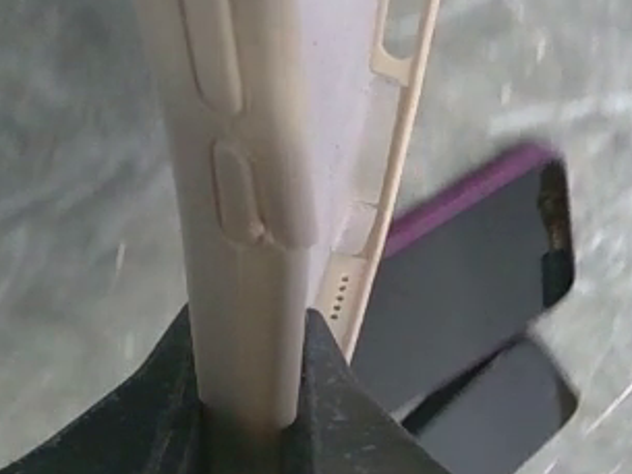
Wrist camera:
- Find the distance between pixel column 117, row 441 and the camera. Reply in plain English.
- Pixel column 117, row 441 is at a depth of 8.8 centimeters.
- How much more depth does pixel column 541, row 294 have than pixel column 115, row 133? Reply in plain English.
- Relative to the camera, pixel column 541, row 294 is deeper than pixel column 115, row 133 by 10.4 centimeters.
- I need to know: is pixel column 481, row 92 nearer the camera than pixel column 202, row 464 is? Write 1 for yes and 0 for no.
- 0
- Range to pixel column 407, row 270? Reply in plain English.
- Measured from the camera, pixel column 407, row 270 is 26.1 centimeters away.
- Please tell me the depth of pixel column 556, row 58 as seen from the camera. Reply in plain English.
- Pixel column 556, row 58 has a depth from the camera of 26.4 centimeters.
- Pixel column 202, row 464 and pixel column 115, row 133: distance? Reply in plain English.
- Measured in 3D, the distance from pixel column 202, row 464 to pixel column 115, row 133 is 11.2 centimeters.
